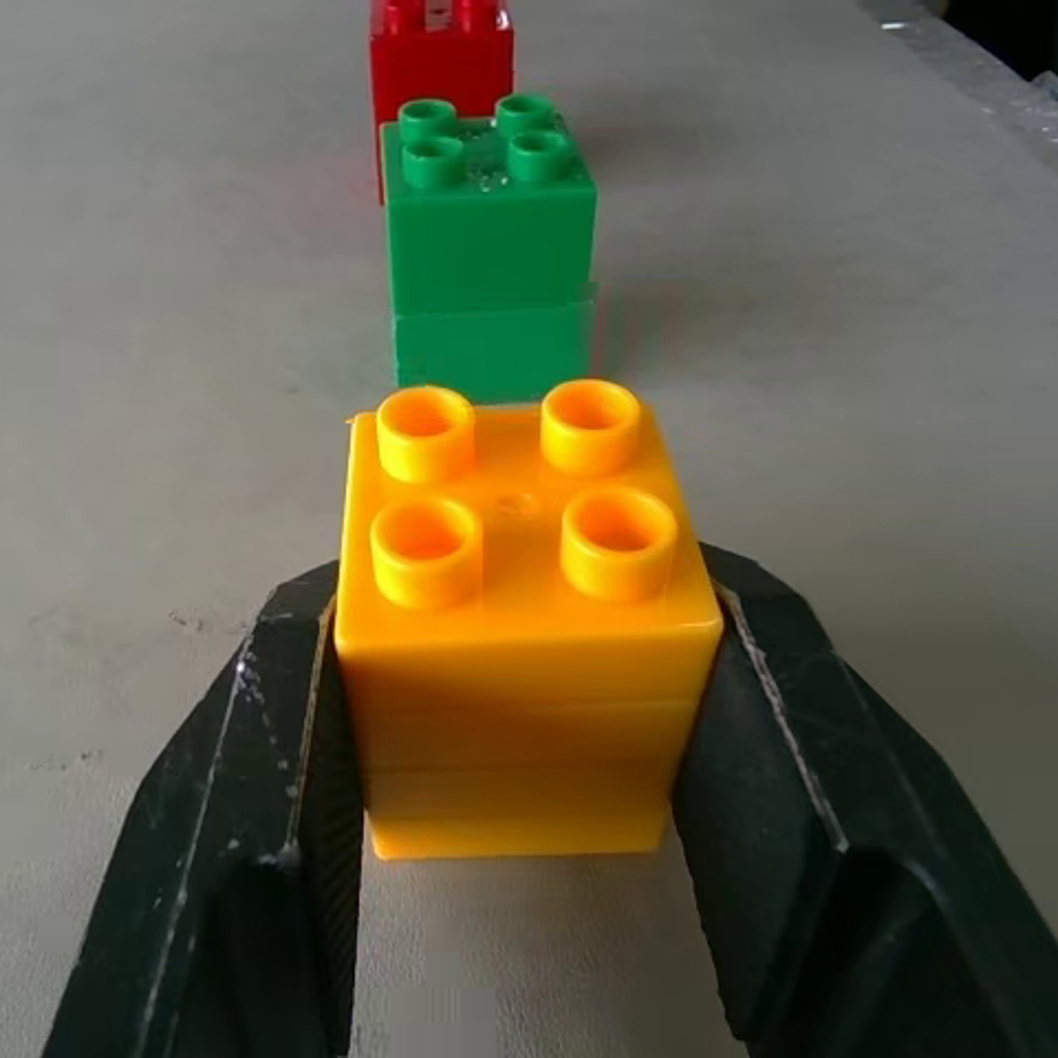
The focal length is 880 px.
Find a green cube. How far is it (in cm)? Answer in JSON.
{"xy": [492, 197], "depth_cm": 13.2}
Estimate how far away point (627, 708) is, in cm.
7.6
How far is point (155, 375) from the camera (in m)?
0.15
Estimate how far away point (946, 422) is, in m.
0.14
